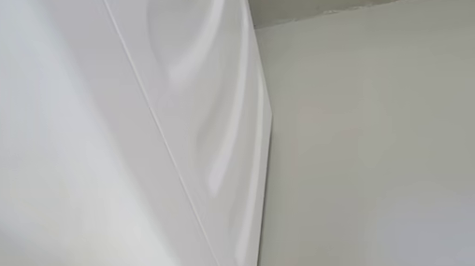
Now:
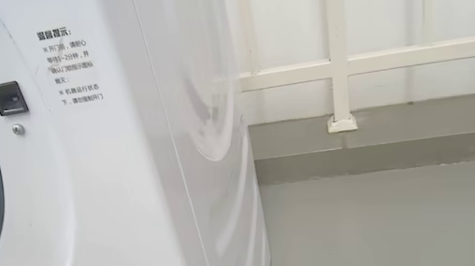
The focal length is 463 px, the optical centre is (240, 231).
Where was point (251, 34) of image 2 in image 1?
out of view
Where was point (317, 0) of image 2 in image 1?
out of view
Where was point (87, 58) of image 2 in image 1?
out of view
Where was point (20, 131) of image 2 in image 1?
out of view
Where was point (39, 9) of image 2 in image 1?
out of view
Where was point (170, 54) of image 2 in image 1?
out of view
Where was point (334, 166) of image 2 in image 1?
out of view
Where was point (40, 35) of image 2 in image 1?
out of view
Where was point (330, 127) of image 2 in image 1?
out of view
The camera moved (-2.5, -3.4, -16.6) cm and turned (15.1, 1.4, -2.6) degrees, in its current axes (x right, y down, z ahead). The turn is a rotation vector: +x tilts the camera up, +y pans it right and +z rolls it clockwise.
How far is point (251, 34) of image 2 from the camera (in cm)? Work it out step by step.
In image 1: out of view, so can't triangulate
Estimated depth ≈ 101.7 cm
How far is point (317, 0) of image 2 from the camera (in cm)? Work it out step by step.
In image 1: out of view, so can't triangulate
Estimated depth ≈ 98.3 cm
